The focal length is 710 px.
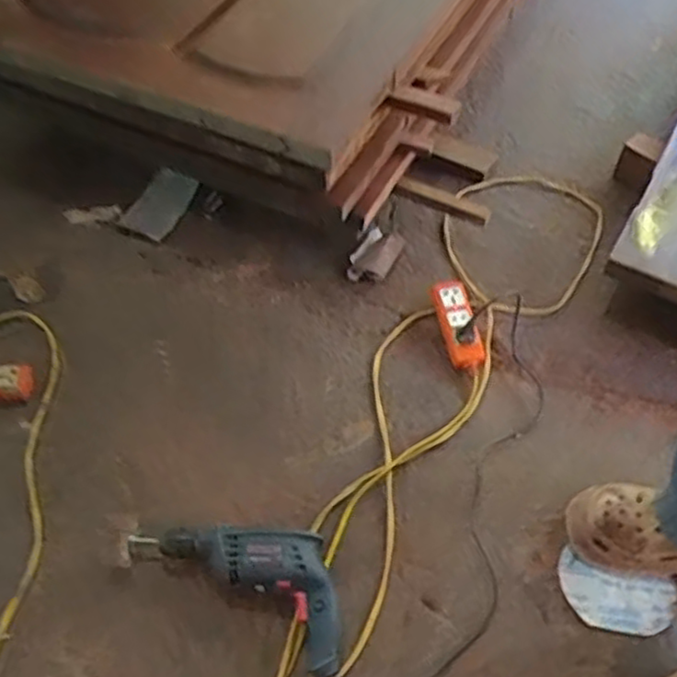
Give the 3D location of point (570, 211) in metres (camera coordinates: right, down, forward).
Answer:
(0.461, -0.253, 1.417)

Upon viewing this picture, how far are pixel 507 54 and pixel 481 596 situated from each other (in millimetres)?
1229

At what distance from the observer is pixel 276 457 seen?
1090 millimetres

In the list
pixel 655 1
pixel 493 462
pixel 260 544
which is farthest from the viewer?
pixel 655 1

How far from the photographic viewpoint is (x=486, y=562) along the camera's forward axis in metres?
0.984

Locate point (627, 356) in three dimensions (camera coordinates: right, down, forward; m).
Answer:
(0.494, 0.031, 1.218)

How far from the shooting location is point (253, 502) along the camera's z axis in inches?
40.74

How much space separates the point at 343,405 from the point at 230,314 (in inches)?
10.77

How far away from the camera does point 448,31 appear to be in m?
1.417

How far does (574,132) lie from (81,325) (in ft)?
3.614

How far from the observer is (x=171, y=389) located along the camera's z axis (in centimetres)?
115.9

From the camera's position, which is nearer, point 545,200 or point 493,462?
point 493,462

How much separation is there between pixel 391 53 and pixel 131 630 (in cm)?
99.3

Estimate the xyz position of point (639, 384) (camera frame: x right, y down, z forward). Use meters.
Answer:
(0.500, 0.077, 1.185)

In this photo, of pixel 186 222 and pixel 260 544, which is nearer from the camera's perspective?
pixel 260 544

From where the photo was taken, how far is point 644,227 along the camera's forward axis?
120.7 centimetres

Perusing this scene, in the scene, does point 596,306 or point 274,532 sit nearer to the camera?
point 274,532

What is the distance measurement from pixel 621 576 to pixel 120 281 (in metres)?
0.952

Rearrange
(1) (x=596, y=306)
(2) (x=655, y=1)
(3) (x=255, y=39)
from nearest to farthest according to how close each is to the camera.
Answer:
(1) (x=596, y=306) < (3) (x=255, y=39) < (2) (x=655, y=1)

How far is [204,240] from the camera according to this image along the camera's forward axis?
1.351m

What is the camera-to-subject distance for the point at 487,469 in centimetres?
107.9

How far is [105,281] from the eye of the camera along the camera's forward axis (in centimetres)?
131.0

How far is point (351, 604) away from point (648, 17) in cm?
185.9
